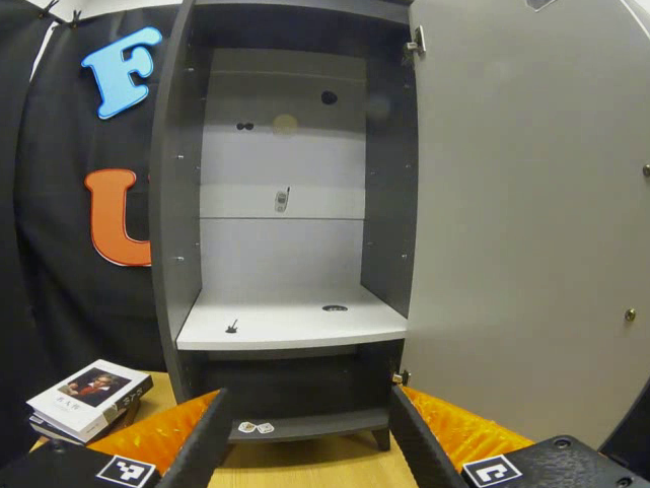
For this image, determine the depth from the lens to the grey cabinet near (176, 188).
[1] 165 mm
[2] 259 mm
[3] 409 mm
[3] 409 mm
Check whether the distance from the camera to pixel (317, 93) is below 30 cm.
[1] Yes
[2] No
[2] No
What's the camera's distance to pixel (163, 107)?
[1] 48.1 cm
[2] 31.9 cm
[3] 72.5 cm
[2] 31.9 cm
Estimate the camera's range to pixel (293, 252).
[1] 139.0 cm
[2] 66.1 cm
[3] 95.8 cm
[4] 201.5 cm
[2] 66.1 cm
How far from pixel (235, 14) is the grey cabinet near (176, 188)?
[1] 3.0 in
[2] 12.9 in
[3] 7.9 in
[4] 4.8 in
[2] 12.9 in
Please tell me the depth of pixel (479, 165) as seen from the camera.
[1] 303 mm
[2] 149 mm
[1] 303 mm
